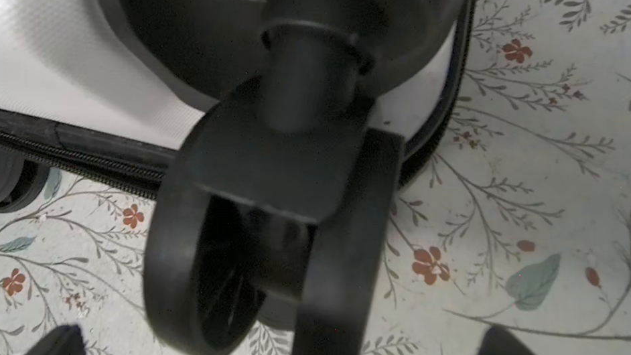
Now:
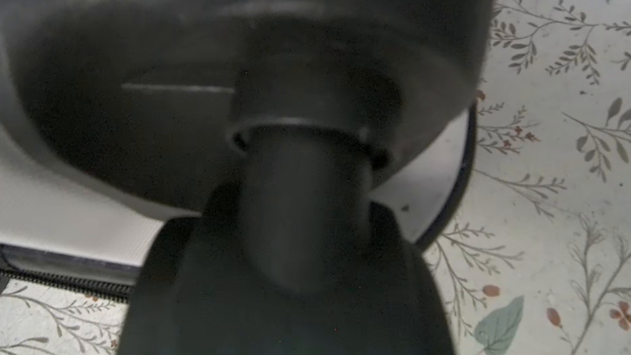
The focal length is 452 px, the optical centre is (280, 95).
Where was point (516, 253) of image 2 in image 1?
[555, 210]
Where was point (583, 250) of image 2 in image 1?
[629, 212]
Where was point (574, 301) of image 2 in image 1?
[616, 262]
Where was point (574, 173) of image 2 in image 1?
[624, 133]
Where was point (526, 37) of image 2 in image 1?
out of view
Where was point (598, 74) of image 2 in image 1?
out of view
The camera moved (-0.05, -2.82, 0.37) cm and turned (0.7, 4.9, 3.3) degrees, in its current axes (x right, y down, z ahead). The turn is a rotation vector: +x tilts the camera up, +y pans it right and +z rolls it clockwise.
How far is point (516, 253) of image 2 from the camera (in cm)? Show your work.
Match in image 1: (555, 210)
Lens distortion: small, but non-square pixels can throw off triangulation
Estimated depth ≈ 24.3 cm
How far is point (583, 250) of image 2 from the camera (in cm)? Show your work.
Match in image 1: (629, 212)
Lens distortion: small, but non-square pixels can throw off triangulation
Estimated depth ≈ 23.9 cm
